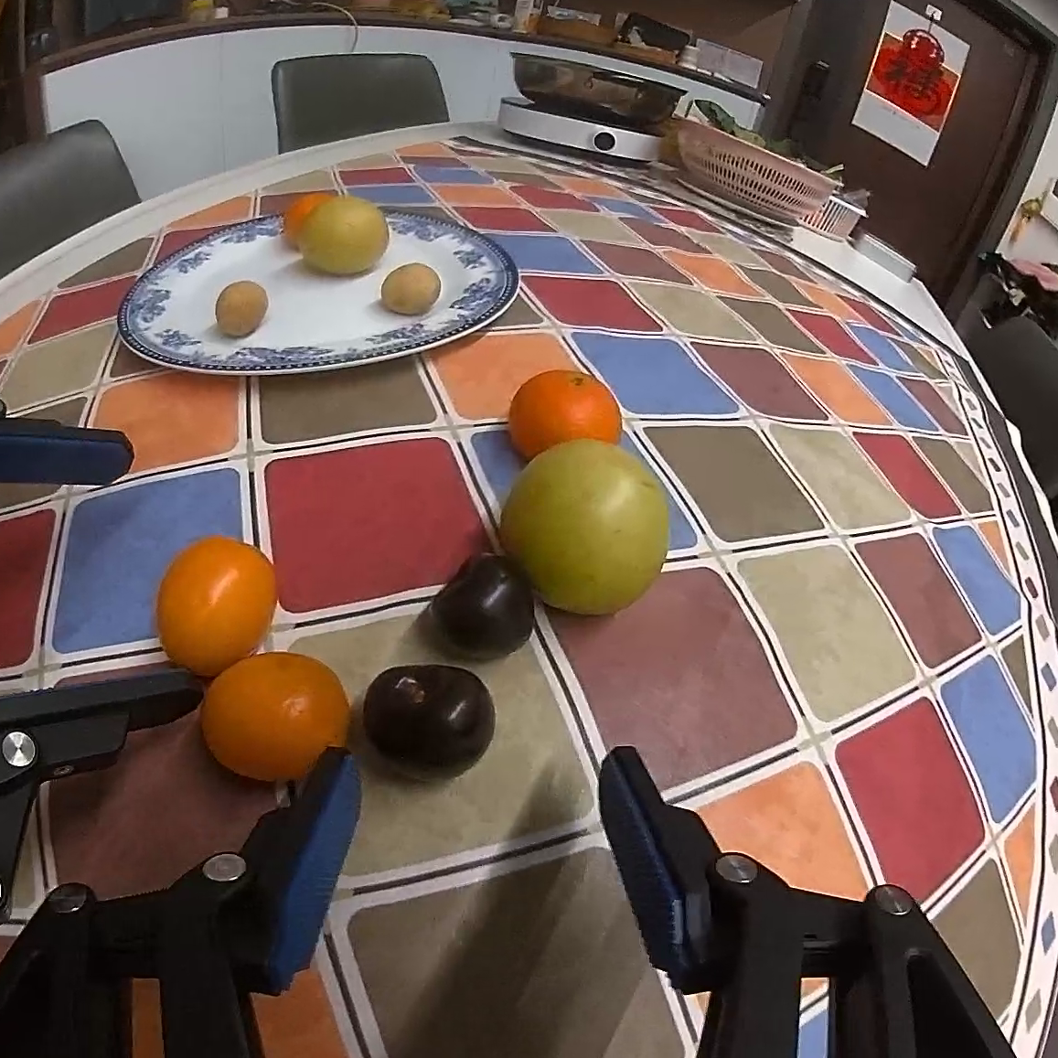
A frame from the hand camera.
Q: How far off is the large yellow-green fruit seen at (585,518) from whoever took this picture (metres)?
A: 0.139
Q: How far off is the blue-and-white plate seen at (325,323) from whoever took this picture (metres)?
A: 0.237
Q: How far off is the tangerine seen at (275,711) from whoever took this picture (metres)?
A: 0.113
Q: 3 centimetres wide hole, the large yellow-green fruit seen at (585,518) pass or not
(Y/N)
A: N.
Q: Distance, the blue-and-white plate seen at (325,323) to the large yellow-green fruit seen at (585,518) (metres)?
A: 0.180
